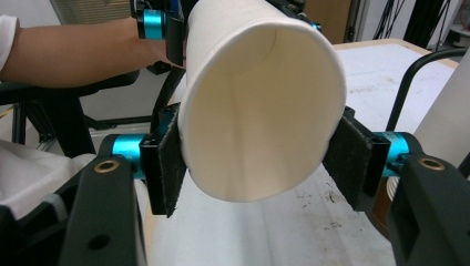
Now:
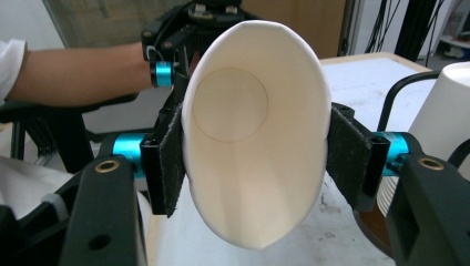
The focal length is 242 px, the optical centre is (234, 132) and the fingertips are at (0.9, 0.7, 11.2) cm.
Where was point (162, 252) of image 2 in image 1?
[159, 239]
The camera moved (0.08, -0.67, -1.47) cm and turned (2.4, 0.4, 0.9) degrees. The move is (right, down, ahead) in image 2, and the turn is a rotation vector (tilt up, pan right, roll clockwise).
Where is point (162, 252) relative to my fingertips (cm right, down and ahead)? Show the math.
Match in image 1: (159, 239)
Lens distortion: small
With the camera's turn undone = (159, 239) rotated by (-2.4, -0.4, -0.9) degrees = (157, 253)
Disparity in x = 157 - 162 = -5 px, too small to triangulate
Depth ≈ 22.4 cm
Right of the camera ≈ -6.8 cm
Down from the camera ≈ 11.2 cm
From the fingertips = (right, down, depth) - fingertips = (-6.8, 11.2, 22.4) - (0.9, 0.7, 11.2) = (-7.7, 10.5, 11.2) cm
Between the fingers? no
